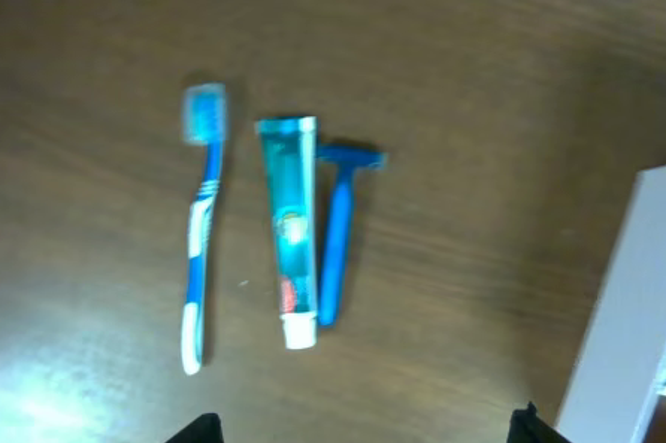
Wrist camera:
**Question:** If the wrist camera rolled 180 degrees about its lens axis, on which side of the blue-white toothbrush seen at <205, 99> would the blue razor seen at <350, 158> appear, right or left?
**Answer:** left

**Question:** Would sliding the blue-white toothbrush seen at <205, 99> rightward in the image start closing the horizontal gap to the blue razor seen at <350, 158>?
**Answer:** yes

